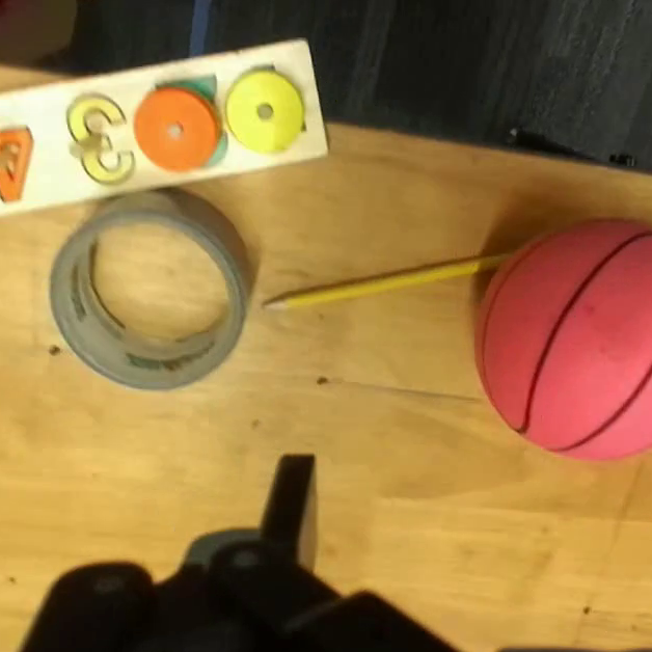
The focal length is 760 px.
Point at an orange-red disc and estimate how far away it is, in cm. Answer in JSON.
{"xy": [179, 131], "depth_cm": 34.0}
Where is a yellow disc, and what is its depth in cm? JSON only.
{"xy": [266, 110], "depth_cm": 35.2}
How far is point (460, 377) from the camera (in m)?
0.445
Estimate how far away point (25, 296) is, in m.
0.399
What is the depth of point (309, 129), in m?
0.365
